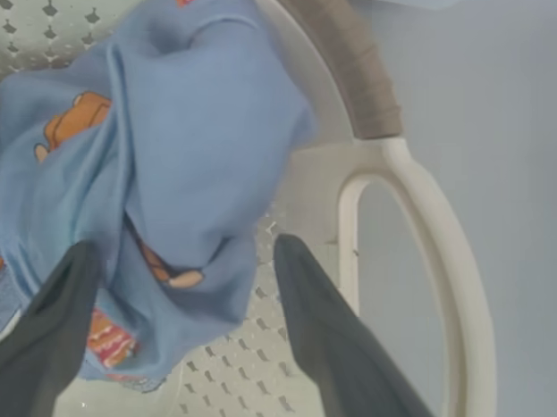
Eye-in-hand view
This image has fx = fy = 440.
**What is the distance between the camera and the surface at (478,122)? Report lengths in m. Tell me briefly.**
0.365m.

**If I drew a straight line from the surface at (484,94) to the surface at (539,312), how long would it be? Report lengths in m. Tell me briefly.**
Best guess: 0.175m.

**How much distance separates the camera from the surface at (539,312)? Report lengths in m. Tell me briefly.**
It's about 0.385m away.

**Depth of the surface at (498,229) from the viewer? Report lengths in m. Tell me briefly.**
Around 0.369m.

